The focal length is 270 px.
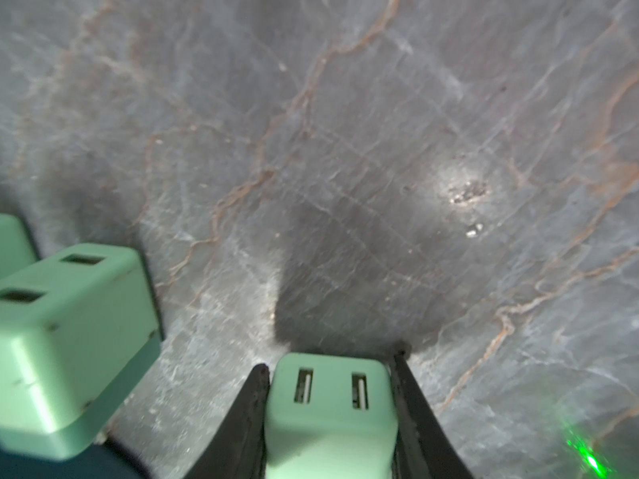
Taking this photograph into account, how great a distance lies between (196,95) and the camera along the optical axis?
2.91 inches

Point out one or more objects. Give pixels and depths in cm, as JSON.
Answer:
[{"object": "mint green plug", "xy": [330, 419], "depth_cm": 7.6}]

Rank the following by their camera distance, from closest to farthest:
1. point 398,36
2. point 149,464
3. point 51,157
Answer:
point 398,36 < point 51,157 < point 149,464

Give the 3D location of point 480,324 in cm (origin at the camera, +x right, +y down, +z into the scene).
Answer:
(5.6, 2.7, 9.2)

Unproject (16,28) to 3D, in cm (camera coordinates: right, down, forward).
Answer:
(-8.2, -5.3, 7.3)

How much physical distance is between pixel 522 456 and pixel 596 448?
0.090 ft

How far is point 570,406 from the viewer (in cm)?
10.2

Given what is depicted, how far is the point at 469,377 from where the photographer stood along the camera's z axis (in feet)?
0.337

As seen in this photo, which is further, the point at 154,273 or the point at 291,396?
the point at 154,273

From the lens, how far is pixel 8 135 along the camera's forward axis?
8.6 centimetres

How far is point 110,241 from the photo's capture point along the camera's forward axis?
0.098m

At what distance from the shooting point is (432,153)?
0.237ft

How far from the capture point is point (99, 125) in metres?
0.081

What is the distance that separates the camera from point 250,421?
74mm

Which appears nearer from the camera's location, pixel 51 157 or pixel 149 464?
pixel 51 157

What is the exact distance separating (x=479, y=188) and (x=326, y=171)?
1.70 inches

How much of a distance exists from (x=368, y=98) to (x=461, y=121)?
0.97 inches
